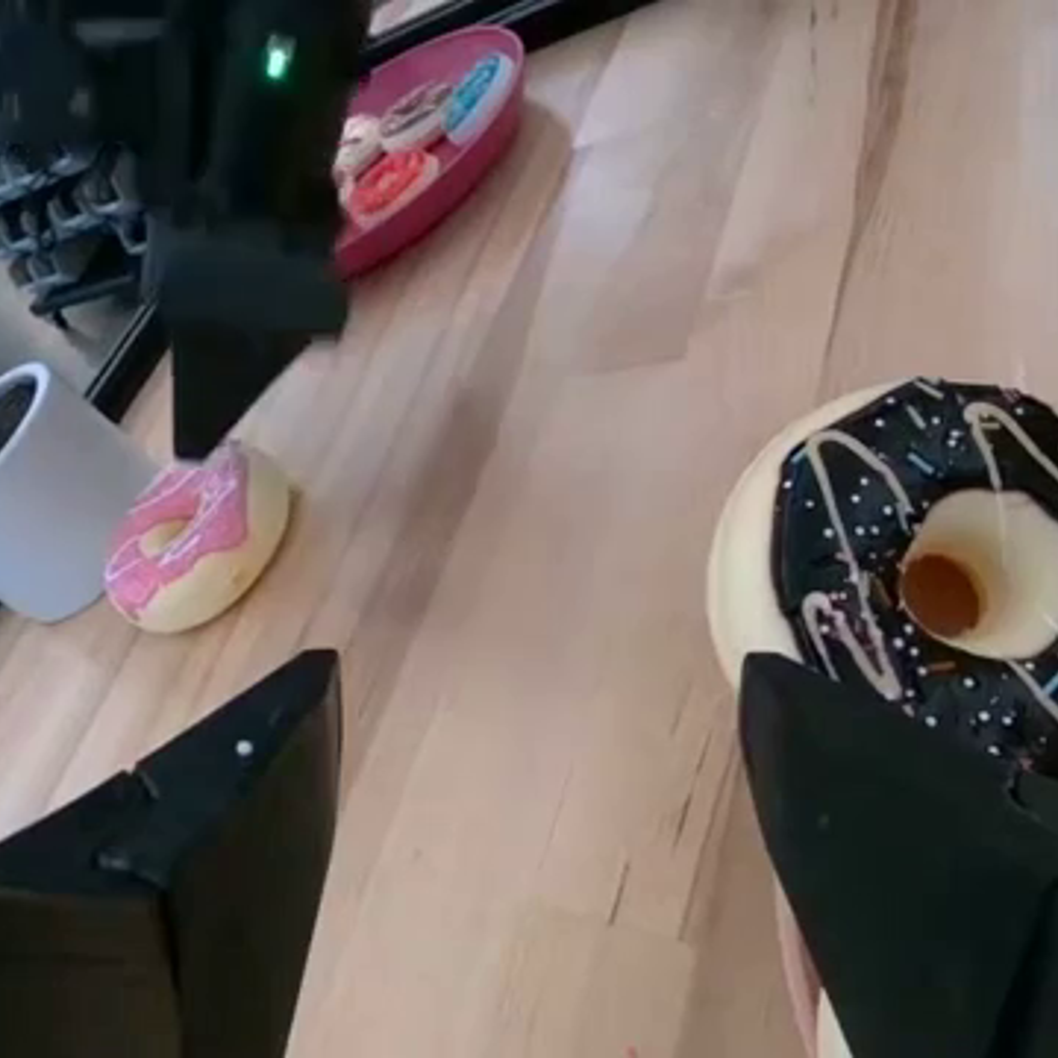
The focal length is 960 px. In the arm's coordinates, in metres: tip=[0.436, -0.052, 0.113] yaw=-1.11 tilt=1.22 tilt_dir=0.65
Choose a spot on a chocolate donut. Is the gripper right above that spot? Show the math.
Chocolate donut: at (971, 574)
Going straight down, the gripper lands at: (807, 1038)
Offset right in the picture ≈ 0.057 m
Offset up in the picture ≈ 0.054 m
Picture right, in the arm's axes = (cos(yaw), sin(yaw)) = (cos(-1.11), sin(-1.11)) = (0.445, -0.896)
Picture up, in the arm's axes = (-sin(yaw), cos(yaw)) = (0.896, 0.445)
Move = offset right × picture right + offset up × picture up = 0.057 × (0.445, -0.896) + 0.054 × (0.896, 0.445) = (0.074, -0.027) m
Target = tip + move = (0.436, -0.052) + (0.074, -0.027) = (0.510, -0.079) m
Distance to move = √(0.074² + (-0.027)²) = 0.079 m
Lined up (within 0.02 m)? 0.079 ≥ 0.02, so no
